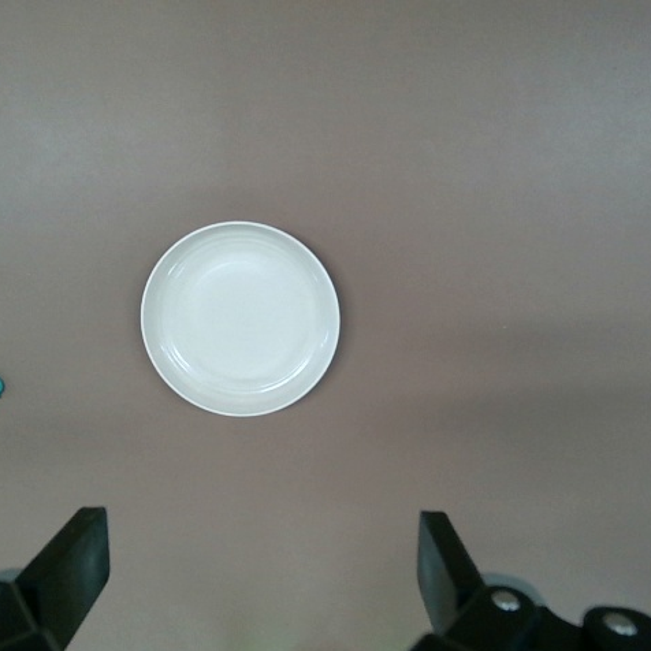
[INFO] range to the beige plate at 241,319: 21.7 in
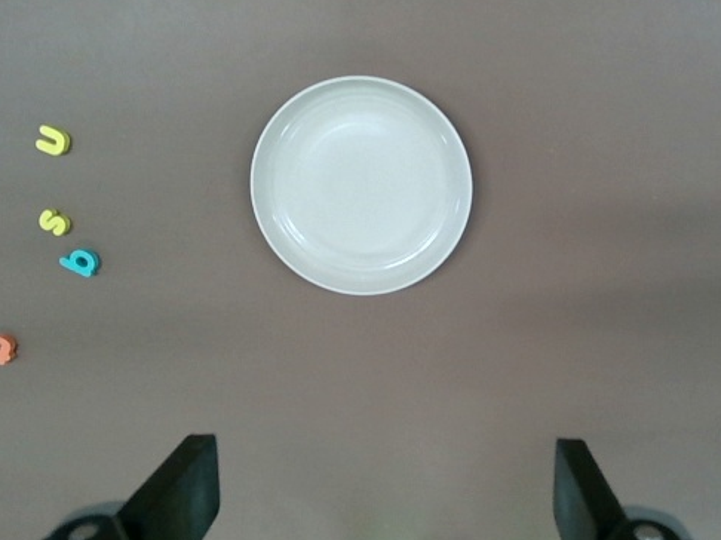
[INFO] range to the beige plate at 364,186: 21.1 in
